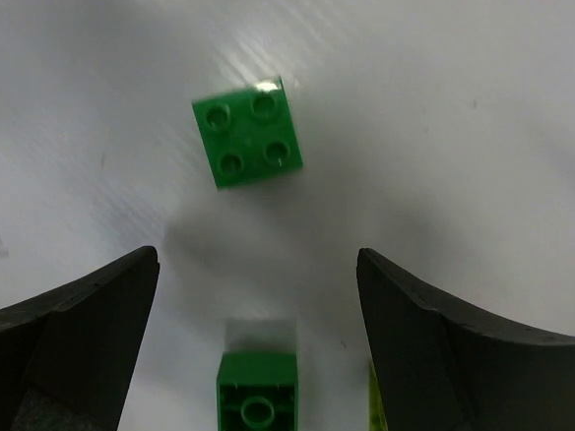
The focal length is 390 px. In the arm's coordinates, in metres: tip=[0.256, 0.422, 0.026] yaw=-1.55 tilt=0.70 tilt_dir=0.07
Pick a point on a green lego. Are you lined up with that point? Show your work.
Green lego: at (245, 123)
Spot straight below the gripper: (257, 249)
Gap right in the image ≈ -0.002 m
Gap up in the image ≈ 0.050 m
Image right, in the arm's axes = (cos(yaw), sin(yaw)) = (cos(-1.55), sin(-1.55)) = (0.021, -1.000)
Image up, in the arm's axes = (-sin(yaw), cos(yaw)) = (1.000, 0.021)
Move = gap right * image right + gap up * image up = -0.002 * (0.021, -1.000) + 0.050 * (1.000, 0.021) = (0.050, 0.003) m
Target = tip + move = (0.256, 0.422) + (0.050, 0.003) = (0.306, 0.425) m
Distance to move = sqrt(0.050^2 + 0.003^2) = 0.050 m
Lined up (within 0.02 m)? 0.050 >= 0.02, so no
